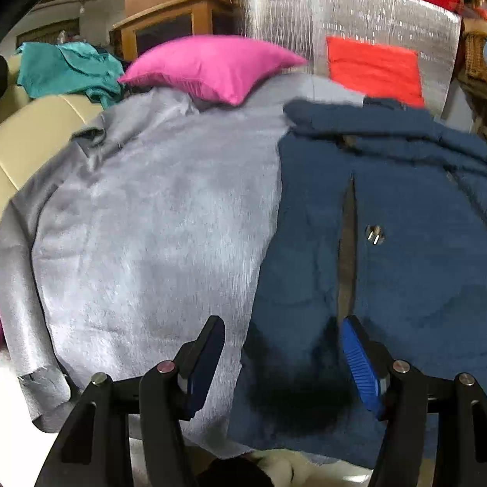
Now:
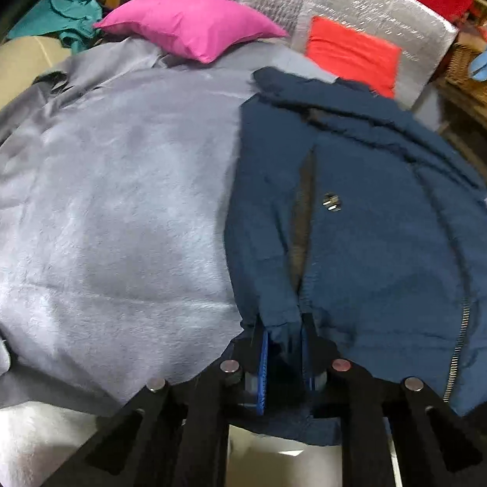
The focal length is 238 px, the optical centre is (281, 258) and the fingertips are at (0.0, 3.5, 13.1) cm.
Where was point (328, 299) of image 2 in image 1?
[379, 331]
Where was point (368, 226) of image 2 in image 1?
[414, 249]
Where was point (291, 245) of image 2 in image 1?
[338, 283]
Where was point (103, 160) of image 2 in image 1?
[151, 212]
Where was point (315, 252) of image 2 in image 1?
[362, 288]
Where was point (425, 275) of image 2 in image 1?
[477, 290]
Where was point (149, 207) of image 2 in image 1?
[201, 254]
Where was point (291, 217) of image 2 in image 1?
[337, 254]
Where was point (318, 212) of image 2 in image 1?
[362, 246]
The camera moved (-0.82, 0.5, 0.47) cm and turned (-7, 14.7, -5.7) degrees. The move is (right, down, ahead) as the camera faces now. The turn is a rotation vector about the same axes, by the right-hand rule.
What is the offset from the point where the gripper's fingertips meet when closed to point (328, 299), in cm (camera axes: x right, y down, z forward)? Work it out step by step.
Same point in image 1: (379, 331)
Lens distortion: too large to triangulate
Depth by eye ≈ 13.3 cm
Right of the camera = (x - centre x) * depth / focal length = (328 - 281) * 13.3 / 238 = 2.6 cm
Down from the camera = (y - centre y) * depth / focal length = (299 - 258) * 13.3 / 238 = 2.3 cm
From the fingertips = (right, down, depth) - fingertips = (2.6, 2.3, 13.3) - (0.0, 3.5, 13.1) = (2.6, -1.2, 0.2) cm
Between the fingers? maybe
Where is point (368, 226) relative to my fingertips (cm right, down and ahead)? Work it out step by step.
Same point in image 1: (414, 249)
Lens distortion: too large to triangulate
Depth by eye ≈ 16.8 cm
Right of the camera ≈ 6.5 cm
Down from the camera ≈ -2.4 cm
From the fingertips = (right, down, depth) - fingertips = (6.5, -2.4, 16.8) - (0.0, 3.5, 13.1) = (6.5, -5.9, 3.7) cm
Between the fingers? no
